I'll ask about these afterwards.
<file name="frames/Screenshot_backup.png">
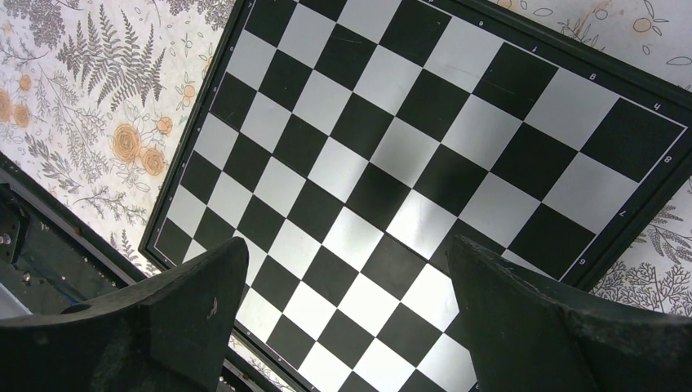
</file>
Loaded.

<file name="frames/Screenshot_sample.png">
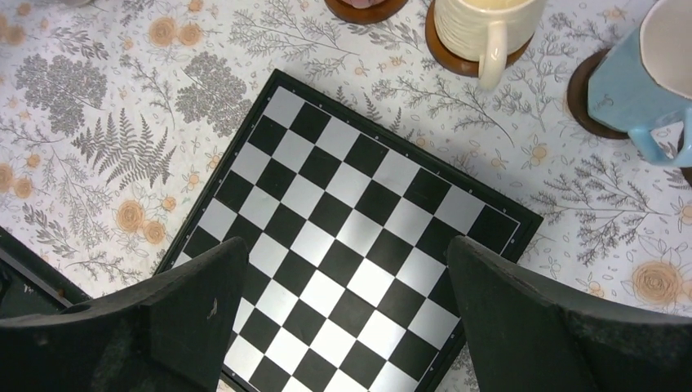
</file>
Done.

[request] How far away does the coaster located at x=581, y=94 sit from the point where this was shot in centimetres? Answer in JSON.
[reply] {"value_cm": 34.1}
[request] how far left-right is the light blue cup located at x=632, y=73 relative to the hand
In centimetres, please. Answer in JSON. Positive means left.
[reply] {"left_cm": -20.5}
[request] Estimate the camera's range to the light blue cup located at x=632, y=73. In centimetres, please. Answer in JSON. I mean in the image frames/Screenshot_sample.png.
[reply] {"value_cm": 25.2}
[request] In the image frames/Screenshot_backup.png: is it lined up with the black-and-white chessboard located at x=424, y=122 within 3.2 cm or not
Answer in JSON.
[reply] {"value": false}
